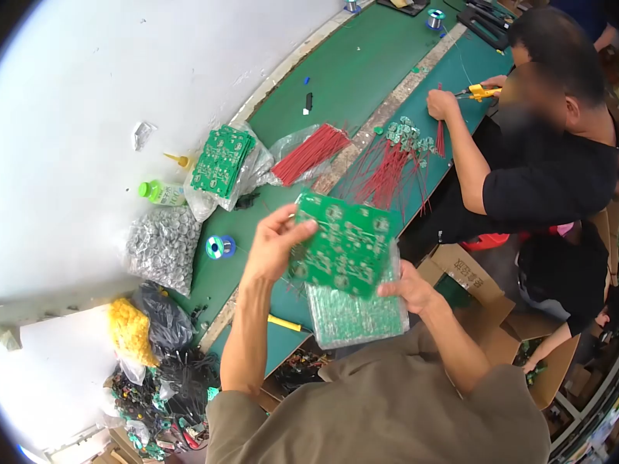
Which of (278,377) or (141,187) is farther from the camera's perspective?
(278,377)

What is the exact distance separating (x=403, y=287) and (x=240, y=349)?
0.892 feet

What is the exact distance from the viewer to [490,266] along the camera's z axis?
1112mm

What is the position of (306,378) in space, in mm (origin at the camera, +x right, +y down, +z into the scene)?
(-22, 790, 1106)

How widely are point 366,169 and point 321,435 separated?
1.810 feet

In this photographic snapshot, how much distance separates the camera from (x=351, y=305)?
378mm

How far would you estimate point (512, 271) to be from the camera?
1.023 m

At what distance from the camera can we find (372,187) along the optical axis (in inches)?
22.10

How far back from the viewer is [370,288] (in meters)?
0.363

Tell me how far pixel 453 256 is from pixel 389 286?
868mm

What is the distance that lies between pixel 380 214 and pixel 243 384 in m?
0.339

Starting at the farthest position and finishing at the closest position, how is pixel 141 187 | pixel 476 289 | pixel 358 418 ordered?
1. pixel 476 289
2. pixel 141 187
3. pixel 358 418

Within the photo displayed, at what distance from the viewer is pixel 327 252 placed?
0.352 metres

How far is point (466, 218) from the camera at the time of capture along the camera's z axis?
57.7 cm

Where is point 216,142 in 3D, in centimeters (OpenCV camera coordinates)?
(-25.2, -24.1, 57.2)

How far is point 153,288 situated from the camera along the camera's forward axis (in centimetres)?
71.2

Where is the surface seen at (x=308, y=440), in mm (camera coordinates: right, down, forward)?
(-4, 243, 196)

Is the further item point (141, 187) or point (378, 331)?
point (141, 187)

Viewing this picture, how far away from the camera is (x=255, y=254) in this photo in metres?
0.324

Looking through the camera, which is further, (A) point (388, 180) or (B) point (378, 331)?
(A) point (388, 180)

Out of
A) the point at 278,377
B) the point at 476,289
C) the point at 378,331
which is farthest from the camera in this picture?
the point at 278,377

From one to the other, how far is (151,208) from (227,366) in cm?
52.9

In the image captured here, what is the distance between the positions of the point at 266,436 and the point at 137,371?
90.1 centimetres
